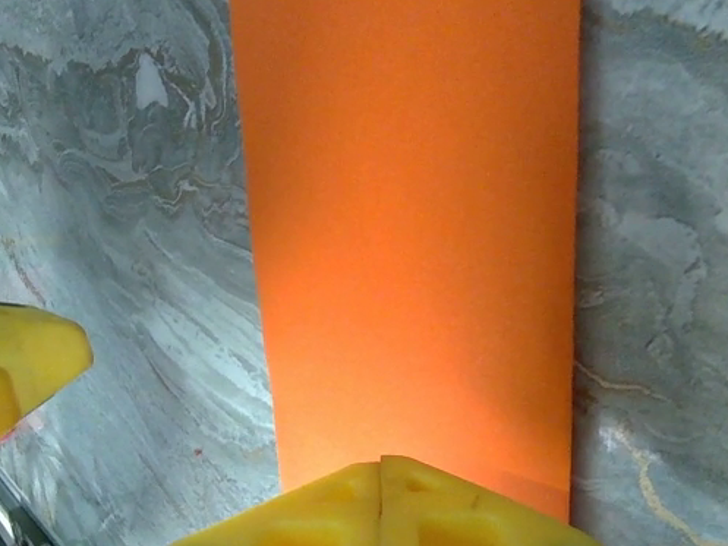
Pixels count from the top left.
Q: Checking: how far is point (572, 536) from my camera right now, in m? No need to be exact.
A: 0.07 meters, roughly.
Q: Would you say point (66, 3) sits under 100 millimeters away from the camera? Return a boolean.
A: false
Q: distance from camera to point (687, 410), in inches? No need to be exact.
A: It's 4 inches away.
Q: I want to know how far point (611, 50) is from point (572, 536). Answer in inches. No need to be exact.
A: About 3 inches, straight-line.
